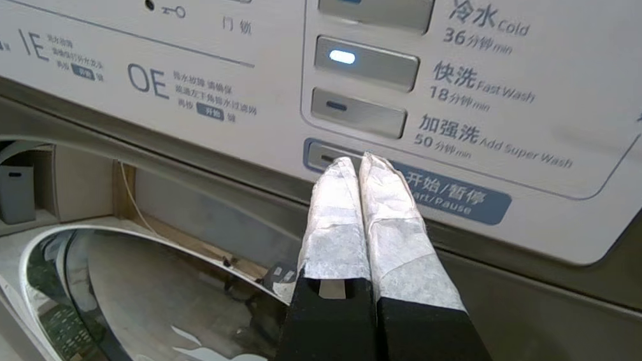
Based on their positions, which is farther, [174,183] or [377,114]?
[174,183]

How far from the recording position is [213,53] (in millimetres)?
129

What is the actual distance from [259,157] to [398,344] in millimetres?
93

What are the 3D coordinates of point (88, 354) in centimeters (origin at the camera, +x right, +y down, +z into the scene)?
(-27.2, 20.3, 47.5)

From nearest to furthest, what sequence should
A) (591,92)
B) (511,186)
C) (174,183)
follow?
(591,92), (511,186), (174,183)

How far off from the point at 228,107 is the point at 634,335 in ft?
0.52

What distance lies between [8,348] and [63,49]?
2.557 feet

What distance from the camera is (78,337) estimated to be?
0.46 metres

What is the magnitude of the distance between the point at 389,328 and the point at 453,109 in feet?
0.21

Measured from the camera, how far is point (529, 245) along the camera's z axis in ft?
0.42

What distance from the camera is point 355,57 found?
0.11 m

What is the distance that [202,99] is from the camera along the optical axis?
0.14 m

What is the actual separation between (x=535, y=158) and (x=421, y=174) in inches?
1.27

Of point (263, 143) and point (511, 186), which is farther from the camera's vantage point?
point (263, 143)

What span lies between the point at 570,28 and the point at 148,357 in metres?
0.45

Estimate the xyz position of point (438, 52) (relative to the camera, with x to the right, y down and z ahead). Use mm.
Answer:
(29, -32, 103)

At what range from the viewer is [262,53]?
0.12 m

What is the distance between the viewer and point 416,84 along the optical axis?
0.11 metres

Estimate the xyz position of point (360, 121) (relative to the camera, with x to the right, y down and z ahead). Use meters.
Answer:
(0.012, -0.018, 0.124)

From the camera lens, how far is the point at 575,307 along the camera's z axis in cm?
13.9

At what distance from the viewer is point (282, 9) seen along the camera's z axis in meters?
0.11

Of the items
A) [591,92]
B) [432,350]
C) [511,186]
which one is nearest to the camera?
[432,350]

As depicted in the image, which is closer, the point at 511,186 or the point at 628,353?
the point at 511,186
